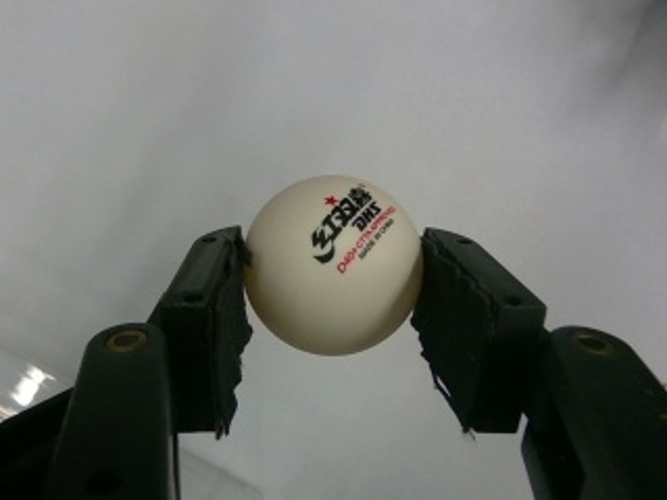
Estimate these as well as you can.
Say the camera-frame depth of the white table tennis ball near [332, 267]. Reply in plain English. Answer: Somewhere near 91mm.
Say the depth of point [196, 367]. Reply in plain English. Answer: Somewhere near 74mm.
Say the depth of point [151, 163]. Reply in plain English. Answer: Somewhere near 253mm.
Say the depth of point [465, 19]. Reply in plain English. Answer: Somewhere near 289mm.
